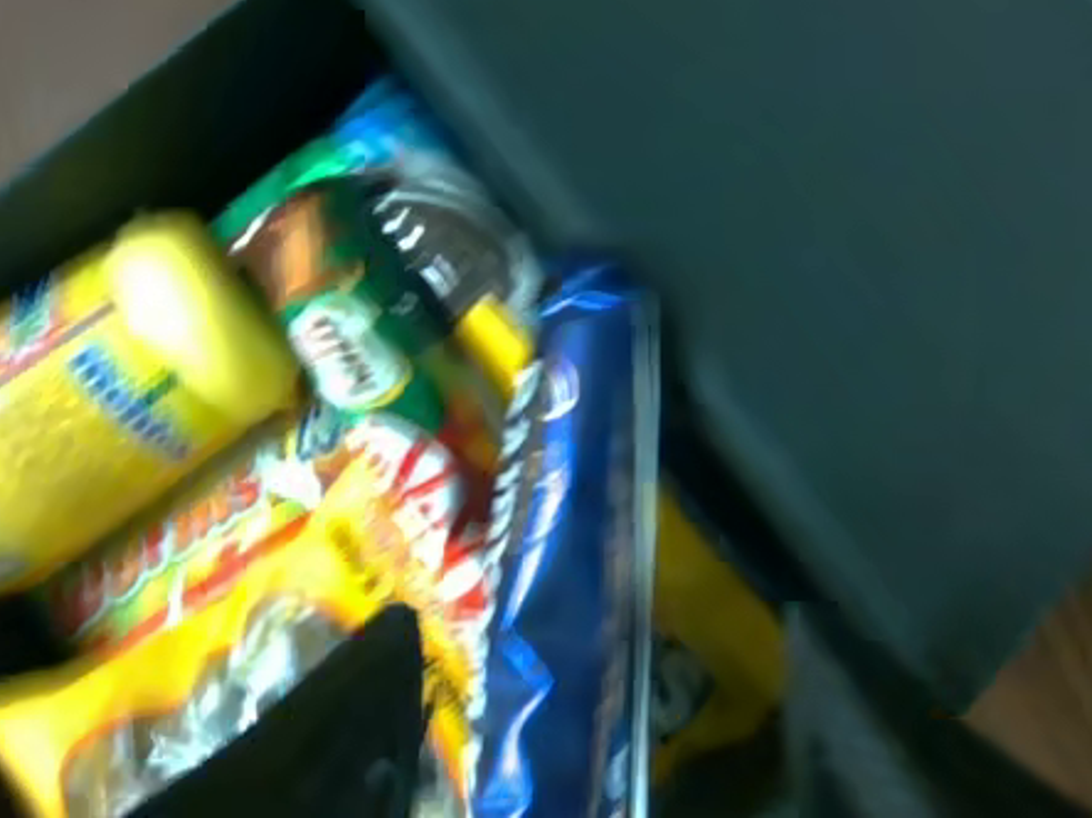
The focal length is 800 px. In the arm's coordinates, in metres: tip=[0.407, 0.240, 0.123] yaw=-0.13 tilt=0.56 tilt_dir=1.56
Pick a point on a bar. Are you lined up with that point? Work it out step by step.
Bar: at (580, 548)
Spot straight below the gripper: (611, 611)
Gap right in the picture ≈ -0.005 m
Gap up in the picture ≈ 0.009 m
Picture right, in the arm's axes = (cos(yaw), sin(yaw)) = (cos(-0.13), sin(-0.13)) = (0.992, -0.130)
Picture up, in the arm's axes = (-sin(yaw), cos(yaw)) = (0.130, 0.992)
Move = gap right × picture right + gap up × picture up = -0.005 × (0.992, -0.130) + 0.009 × (0.130, 0.992) = (-0.004, 0.010) m
Goal = tip + move = (0.407, 0.240) + (-0.004, 0.010) = (0.403, 0.250) m
Distance to move = √((-0.004)² + 0.010²) = 0.011 m
Lined up (within 0.02 m)? 0.011 < 0.02, so yes
